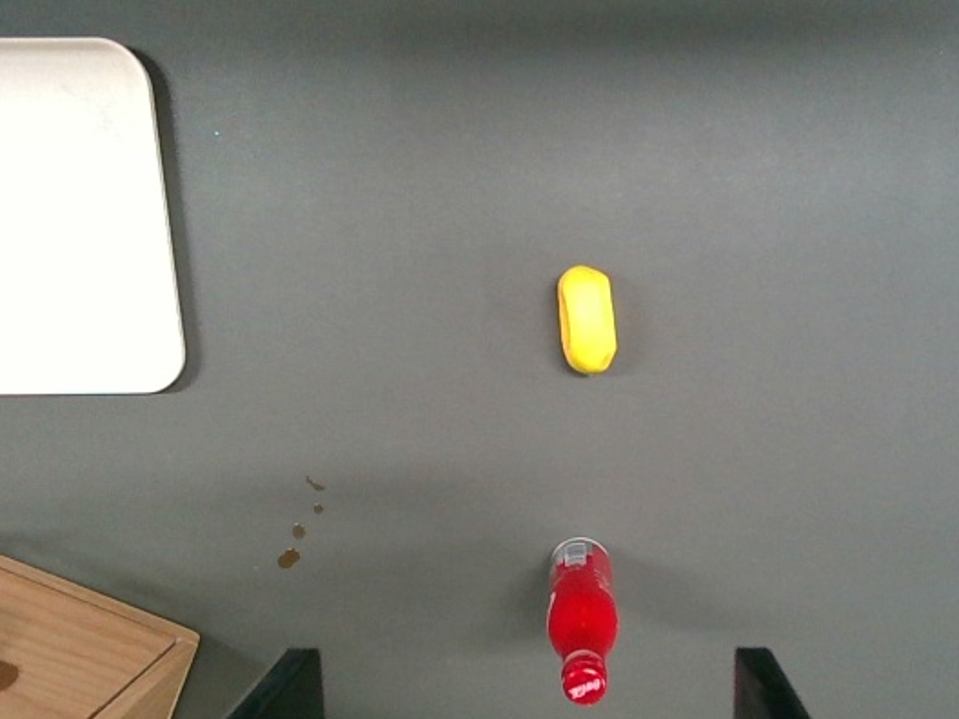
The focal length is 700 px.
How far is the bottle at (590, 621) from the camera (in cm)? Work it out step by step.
True span: about 5.0 cm
Opposite edges: (547, 621), (618, 621)
Span in pixels = 618 - 547 = 71 px
Depth = focal length * true span / span in pixels = 700 * 5.0 / 71 = 49.3 cm
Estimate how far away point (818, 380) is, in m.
0.588
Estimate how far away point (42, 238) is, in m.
0.553
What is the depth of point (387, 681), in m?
0.641
